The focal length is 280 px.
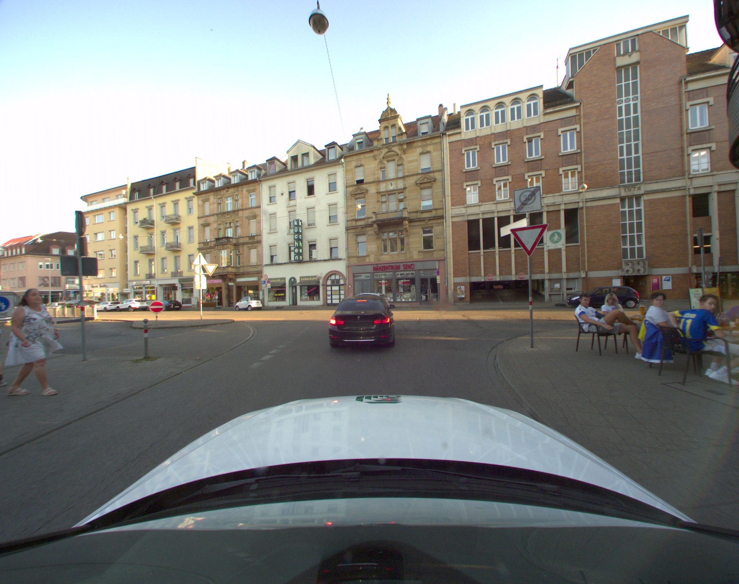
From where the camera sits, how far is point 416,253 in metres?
27.9

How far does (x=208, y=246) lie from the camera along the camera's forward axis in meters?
37.7

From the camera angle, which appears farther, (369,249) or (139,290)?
(139,290)

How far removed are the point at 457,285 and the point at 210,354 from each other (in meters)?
22.9

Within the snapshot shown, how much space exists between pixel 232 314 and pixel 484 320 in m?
19.0

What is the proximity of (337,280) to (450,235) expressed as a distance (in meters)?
13.2

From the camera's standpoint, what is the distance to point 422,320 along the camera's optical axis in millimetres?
12782

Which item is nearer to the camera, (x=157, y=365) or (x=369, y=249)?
(x=157, y=365)

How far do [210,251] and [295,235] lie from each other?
48.6 ft

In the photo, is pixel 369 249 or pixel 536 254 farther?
pixel 369 249

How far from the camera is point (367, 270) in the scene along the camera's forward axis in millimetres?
29769

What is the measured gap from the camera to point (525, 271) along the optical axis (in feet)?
81.0

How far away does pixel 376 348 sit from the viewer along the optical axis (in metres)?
6.83

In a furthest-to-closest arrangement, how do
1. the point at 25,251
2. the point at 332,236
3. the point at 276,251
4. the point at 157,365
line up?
the point at 25,251, the point at 276,251, the point at 332,236, the point at 157,365

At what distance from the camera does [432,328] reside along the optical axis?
1055 cm

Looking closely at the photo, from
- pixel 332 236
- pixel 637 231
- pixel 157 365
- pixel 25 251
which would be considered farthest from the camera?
pixel 25 251

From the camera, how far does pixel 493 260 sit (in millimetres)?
25620

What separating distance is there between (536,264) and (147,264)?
5267 cm

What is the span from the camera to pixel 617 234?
22261 millimetres

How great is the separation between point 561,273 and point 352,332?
23.7m

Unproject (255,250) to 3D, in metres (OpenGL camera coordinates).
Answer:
(-15.27, 5.06, -35.40)

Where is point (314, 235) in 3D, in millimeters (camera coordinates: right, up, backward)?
(-7027, 6284, -32098)

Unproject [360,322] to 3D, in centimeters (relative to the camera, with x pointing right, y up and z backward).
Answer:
(-35, -80, -689)
